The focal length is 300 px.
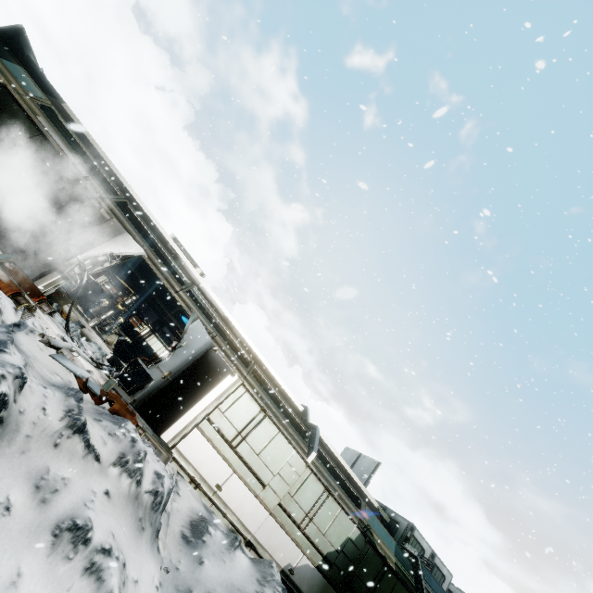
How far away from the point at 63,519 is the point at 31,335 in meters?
4.13

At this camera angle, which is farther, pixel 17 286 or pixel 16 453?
pixel 17 286

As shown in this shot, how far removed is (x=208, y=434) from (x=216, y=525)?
223 cm

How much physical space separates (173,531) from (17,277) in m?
6.74

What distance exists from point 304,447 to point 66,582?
26.7ft

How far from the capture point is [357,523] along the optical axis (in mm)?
10703

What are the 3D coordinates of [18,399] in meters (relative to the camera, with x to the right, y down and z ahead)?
(-3.71, 1.38, 3.96)

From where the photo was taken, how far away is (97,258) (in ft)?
26.9

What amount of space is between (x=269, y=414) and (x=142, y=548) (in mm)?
5230

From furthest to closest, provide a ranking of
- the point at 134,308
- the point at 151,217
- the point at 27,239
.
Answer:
the point at 134,308 > the point at 151,217 > the point at 27,239

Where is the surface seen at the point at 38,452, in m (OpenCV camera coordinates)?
(-3.43, 2.07, 3.94)

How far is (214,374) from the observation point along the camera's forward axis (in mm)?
9320

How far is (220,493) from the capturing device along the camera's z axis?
868 cm

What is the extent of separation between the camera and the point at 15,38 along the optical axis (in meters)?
10.6

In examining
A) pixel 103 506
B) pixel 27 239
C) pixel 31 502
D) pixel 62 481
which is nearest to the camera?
pixel 31 502

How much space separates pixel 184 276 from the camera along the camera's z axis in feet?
37.6

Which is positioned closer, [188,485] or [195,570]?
[195,570]

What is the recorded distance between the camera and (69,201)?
8305 mm

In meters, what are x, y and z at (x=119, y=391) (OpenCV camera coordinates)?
(-4.54, 2.44, 7.63)

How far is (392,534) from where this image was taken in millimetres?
13797

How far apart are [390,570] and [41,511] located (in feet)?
39.3

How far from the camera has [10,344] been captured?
4.48 m
